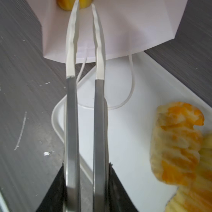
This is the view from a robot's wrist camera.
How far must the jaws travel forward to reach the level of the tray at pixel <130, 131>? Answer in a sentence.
Along where the gripper points, the separation between its tips and the tray at pixel <130, 131> is 12cm.

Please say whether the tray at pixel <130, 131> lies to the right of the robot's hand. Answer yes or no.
yes

